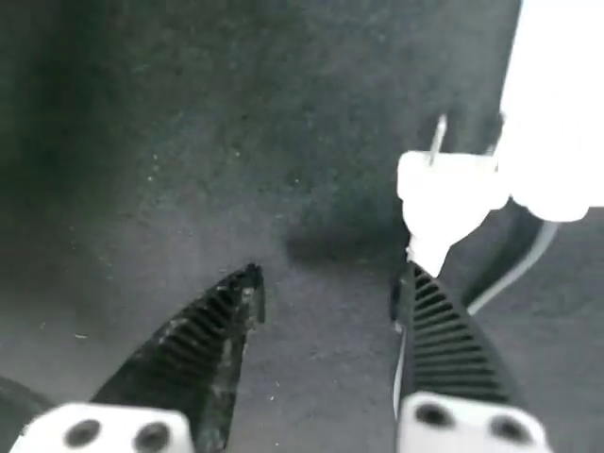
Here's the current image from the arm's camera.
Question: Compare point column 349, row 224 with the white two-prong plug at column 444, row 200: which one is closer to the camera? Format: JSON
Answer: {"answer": "white two-prong plug at column 444, row 200"}

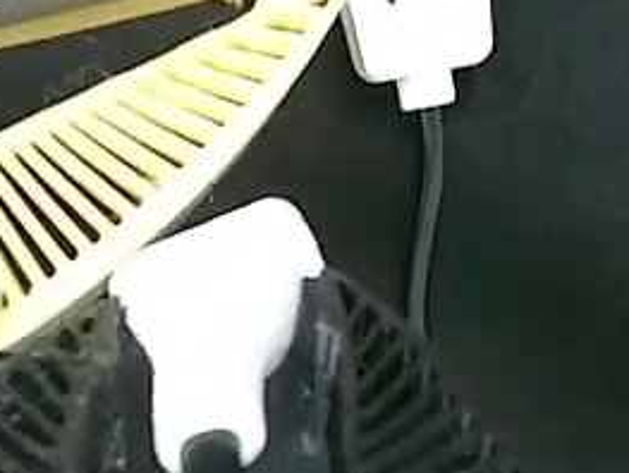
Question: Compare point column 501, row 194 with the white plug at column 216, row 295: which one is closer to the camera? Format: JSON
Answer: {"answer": "white plug at column 216, row 295"}

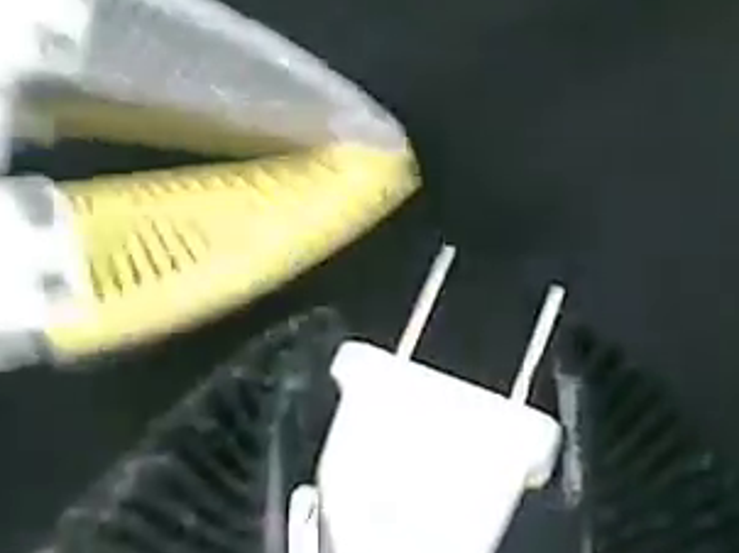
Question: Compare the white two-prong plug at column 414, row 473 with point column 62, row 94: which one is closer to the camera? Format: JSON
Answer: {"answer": "white two-prong plug at column 414, row 473"}

